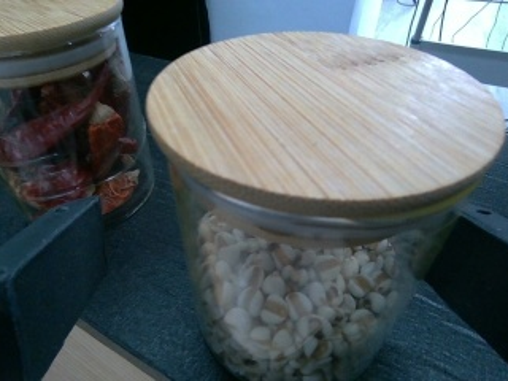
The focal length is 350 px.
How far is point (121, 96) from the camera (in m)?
0.12
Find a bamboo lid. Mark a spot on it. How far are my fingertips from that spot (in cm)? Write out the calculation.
Where the fingertips would meet: at (260, 211), depth ≈ 11.2 cm
Bamboo lid: at (327, 124), depth ≈ 5.6 cm
Ahead = object depth - fingertip depth = 5.6 - 11.2 = -5.6 cm
Right of the fingertips ≈ 0.7 cm
Down from the fingertips ≈ -1.7 cm
Total distance = √(ahead² + right² + down²) = √((-5.6)² + 0.7² + (-1.7)²) = 5.9 cm
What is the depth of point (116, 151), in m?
0.13
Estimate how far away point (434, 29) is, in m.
1.61
